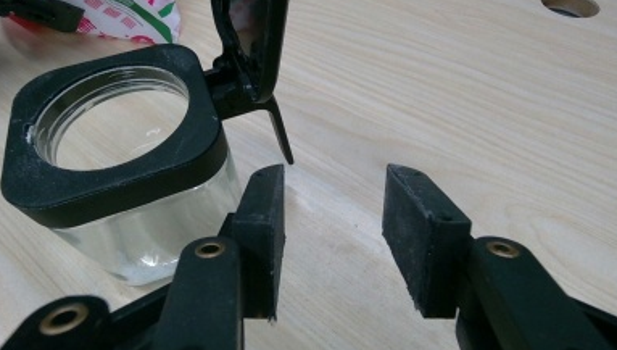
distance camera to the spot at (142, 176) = 11.2 cm.
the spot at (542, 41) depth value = 29.8 cm.
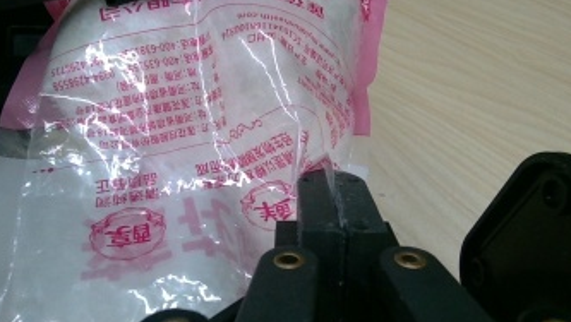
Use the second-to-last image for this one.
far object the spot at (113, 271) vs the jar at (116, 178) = The spot at (113, 271).
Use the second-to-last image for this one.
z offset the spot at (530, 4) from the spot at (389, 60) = 5.2 cm.
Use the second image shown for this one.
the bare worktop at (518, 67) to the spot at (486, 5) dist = 10.0 cm.
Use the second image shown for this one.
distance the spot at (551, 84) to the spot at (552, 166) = 29.1 cm.
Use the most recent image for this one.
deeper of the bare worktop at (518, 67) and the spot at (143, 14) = The bare worktop at (518, 67).
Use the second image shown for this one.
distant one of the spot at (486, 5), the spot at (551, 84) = The spot at (486, 5).
